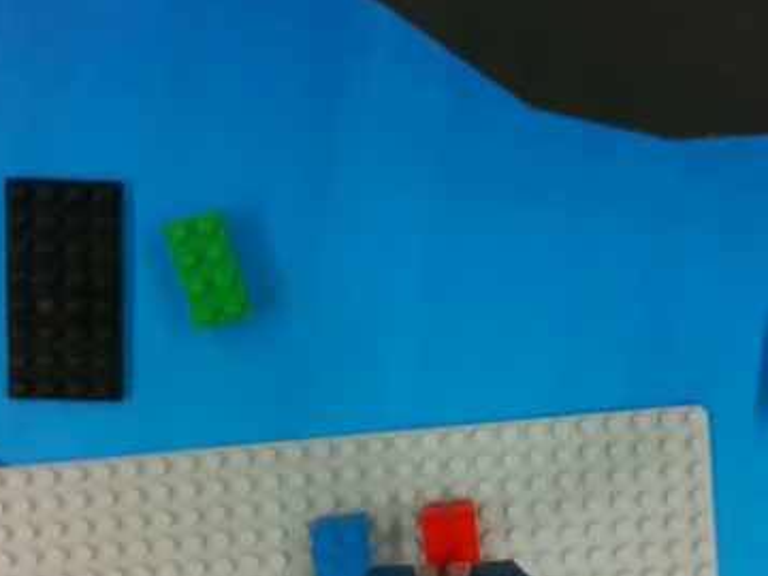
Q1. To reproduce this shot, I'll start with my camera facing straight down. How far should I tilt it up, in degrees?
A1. 5

